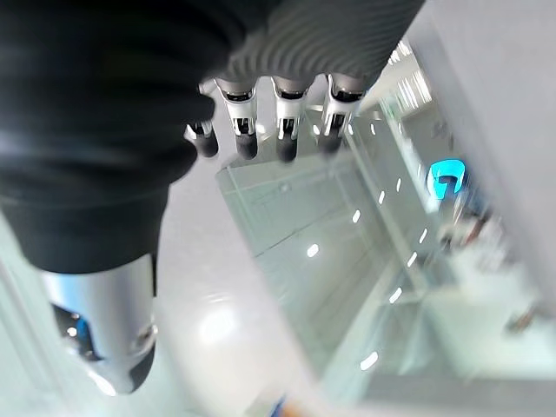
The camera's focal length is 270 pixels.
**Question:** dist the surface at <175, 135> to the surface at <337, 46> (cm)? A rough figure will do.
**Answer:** 6 centimeters

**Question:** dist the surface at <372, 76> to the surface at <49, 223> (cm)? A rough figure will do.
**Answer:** 12 centimeters

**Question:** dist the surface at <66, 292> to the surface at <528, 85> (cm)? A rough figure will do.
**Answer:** 61 centimeters

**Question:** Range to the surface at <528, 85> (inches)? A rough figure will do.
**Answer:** Roughly 16 inches.

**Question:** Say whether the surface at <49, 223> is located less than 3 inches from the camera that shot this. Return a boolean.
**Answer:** True

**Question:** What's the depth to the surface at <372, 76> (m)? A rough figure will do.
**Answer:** Somewhere near 0.11 meters.

